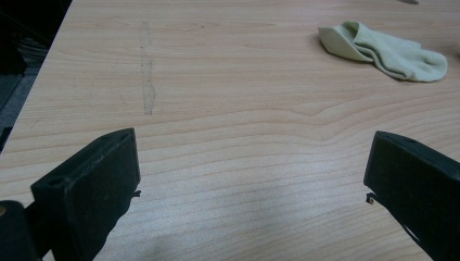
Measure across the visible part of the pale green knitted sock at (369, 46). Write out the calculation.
Real span ≈ 13.8 cm
Endpoints: (319, 29), (444, 73)
Apparent span = √((444 - 319)² + (73 - 29)²) = 133 px
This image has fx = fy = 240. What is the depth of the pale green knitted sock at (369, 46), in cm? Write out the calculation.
Distance from the camera = focal length · real span / apparent span = 240 · 13.8 / 133 = 24.9 cm
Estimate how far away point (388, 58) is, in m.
0.246
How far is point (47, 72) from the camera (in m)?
0.189
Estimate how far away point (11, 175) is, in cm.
12.6
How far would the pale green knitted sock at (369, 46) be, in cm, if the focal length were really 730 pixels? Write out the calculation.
Distance from the camera = focal length · real span / apparent span = 730 · 13.8 / 133 = 75.7 cm
